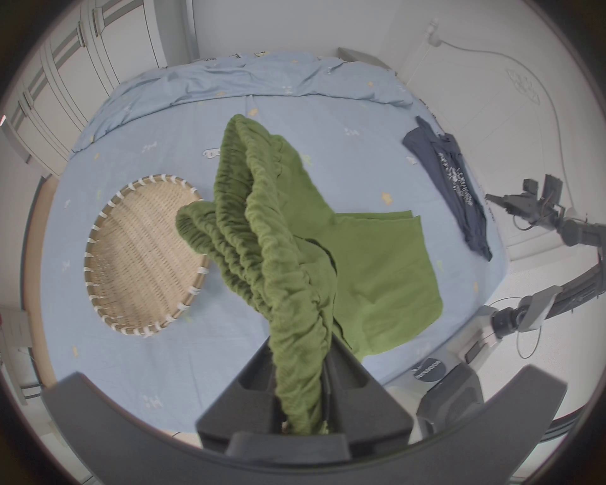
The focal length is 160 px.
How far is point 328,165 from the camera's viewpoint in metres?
0.383

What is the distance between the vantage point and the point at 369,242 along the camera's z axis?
32.7 centimetres

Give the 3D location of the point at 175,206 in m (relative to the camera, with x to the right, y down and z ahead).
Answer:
(-0.254, -0.072, 0.272)

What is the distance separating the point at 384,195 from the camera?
38.9 cm

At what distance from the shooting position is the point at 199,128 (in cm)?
35.7

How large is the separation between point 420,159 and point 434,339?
571 millimetres

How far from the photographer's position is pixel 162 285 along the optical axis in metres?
0.241

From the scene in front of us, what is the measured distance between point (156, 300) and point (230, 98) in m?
0.622

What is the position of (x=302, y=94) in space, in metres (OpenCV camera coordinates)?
(-0.001, -0.527, 0.457)

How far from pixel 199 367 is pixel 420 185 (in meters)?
0.727

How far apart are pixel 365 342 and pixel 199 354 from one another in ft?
0.992

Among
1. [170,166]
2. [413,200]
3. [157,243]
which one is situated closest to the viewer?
[157,243]

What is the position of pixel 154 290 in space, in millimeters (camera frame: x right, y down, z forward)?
(-279, 90, 235)

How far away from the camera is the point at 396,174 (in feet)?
1.385

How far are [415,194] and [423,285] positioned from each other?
0.265 m

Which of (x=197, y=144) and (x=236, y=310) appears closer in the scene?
(x=236, y=310)

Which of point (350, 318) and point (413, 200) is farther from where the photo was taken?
point (413, 200)

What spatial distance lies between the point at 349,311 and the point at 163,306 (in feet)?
1.107

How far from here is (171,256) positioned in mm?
260

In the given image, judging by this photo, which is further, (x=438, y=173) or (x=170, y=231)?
(x=438, y=173)

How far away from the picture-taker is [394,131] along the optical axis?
0.493 m

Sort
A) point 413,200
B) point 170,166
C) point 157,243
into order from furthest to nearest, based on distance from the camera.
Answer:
point 413,200
point 170,166
point 157,243

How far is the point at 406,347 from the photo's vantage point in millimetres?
291
